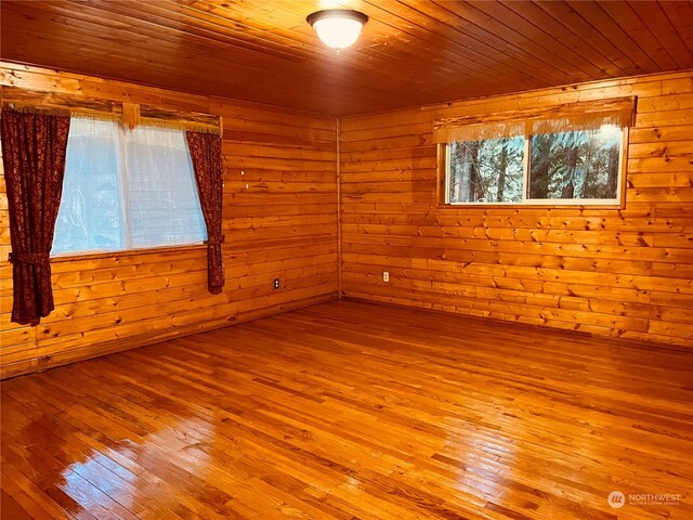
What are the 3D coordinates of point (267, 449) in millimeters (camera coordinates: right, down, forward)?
(-406, 978, 2631)

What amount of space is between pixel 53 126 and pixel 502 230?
13.1ft

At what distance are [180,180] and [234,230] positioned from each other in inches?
30.1

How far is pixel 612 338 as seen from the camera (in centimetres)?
452

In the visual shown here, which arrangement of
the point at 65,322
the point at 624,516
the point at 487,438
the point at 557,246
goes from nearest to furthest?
the point at 624,516
the point at 487,438
the point at 65,322
the point at 557,246

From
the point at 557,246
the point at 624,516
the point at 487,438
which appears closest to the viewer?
the point at 624,516

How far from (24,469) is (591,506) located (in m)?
2.61

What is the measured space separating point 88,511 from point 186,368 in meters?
1.77

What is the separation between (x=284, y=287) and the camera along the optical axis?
5.75m

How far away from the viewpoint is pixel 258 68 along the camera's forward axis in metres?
3.82

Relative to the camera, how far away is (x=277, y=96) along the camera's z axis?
16.2 ft

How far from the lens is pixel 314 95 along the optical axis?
4.89 meters

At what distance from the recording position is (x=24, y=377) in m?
3.70

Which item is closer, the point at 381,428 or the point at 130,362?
the point at 381,428

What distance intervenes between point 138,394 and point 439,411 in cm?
197

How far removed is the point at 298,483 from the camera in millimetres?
2316

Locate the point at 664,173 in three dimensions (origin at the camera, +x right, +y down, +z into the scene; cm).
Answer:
(260, -70, 416)

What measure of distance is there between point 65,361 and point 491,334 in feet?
11.9

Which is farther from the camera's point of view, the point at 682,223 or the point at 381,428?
the point at 682,223

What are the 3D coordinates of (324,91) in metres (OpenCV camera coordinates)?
(-0.20, -1.55, 4.68)

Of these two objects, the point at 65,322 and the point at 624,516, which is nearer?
the point at 624,516

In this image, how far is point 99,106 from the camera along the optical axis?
3961 millimetres

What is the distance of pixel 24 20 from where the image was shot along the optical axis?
2715 mm
